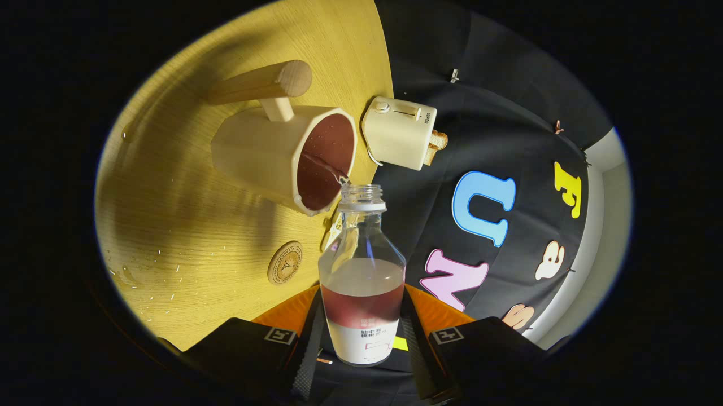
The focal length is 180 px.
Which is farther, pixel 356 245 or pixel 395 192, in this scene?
pixel 395 192

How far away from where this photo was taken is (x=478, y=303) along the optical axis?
2.031ft

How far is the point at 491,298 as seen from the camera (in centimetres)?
61.2

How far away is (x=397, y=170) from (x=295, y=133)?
711 millimetres

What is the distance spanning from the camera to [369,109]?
37.8cm

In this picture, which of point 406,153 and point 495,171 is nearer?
point 406,153

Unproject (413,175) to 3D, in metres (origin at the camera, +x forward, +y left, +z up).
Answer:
(0.744, -0.195, 0.165)

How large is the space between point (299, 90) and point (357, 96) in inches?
14.30

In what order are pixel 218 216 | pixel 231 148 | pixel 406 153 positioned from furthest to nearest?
pixel 406 153
pixel 218 216
pixel 231 148

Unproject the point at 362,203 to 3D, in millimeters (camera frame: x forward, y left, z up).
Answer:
(111, 2, 5)

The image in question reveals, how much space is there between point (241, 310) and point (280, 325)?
0.585 feet

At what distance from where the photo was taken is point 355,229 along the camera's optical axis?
0.374 feet

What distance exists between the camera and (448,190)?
2.341 feet

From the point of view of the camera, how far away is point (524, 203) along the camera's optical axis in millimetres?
644

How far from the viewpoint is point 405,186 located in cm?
74.1

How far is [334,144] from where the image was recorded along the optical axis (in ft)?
0.47

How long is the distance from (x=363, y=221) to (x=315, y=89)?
24.7cm
